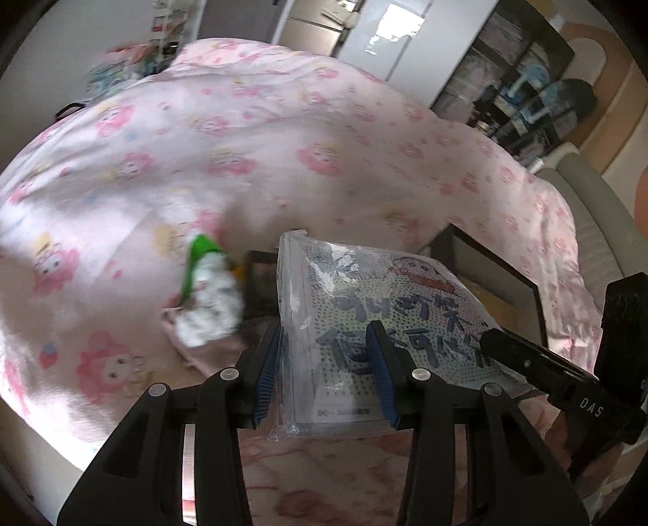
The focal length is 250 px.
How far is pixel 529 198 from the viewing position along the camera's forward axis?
71.3 centimetres

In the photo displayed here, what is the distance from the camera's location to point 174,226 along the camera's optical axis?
0.840 feet

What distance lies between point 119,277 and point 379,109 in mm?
775

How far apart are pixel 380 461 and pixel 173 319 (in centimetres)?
26.7

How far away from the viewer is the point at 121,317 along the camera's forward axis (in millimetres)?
186

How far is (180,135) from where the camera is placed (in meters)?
0.323

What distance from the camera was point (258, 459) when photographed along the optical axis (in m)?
0.172

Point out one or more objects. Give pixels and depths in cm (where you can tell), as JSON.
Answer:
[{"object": "pink flowered duvet", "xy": [283, 141], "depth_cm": 40.6}, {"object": "cartoon cover", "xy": [405, 297]}]

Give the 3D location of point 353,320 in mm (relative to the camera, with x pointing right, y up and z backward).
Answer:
(16, -29, -130)

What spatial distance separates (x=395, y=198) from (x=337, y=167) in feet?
0.420

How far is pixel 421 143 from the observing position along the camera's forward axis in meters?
0.675

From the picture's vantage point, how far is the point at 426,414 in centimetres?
5.8

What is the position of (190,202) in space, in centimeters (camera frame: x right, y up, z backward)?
(-16.8, 8.1, -28.1)

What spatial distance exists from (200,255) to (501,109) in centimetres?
176.1

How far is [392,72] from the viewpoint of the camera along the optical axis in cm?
128.4

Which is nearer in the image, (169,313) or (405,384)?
(405,384)

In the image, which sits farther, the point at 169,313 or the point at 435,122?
the point at 435,122

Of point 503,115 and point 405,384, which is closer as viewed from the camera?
point 405,384
